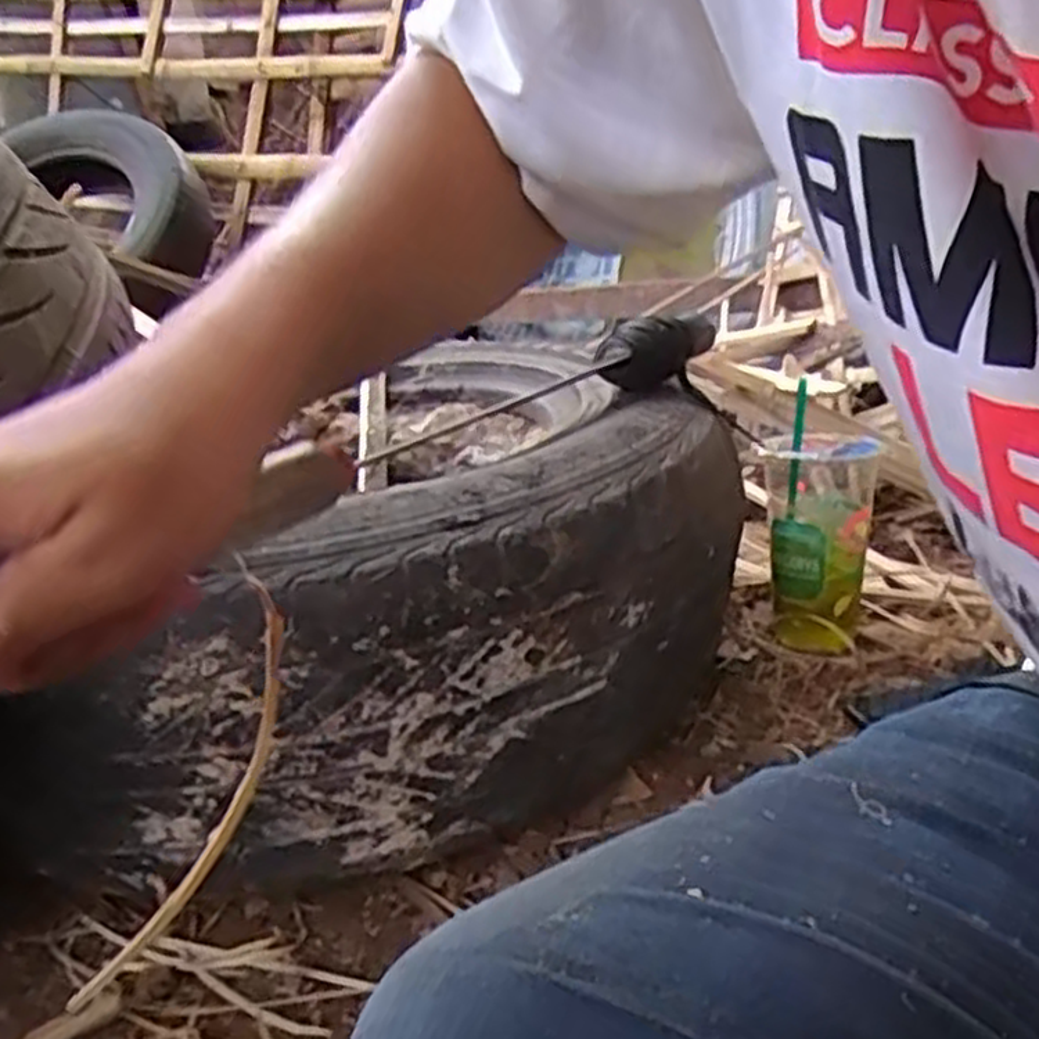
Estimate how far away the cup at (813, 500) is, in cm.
74.1
